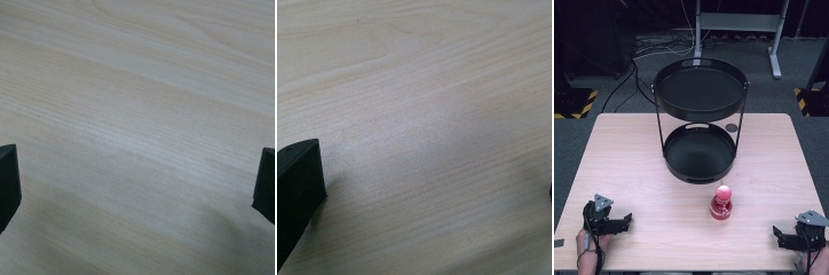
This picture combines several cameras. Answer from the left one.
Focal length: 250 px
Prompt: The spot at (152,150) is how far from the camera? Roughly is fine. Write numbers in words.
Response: Twelve centimetres

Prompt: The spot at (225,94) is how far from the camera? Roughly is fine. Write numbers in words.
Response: Fifteen centimetres

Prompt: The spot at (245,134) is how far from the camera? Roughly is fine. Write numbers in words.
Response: Thirteen centimetres

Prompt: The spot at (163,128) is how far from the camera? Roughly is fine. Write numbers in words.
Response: Thirteen centimetres

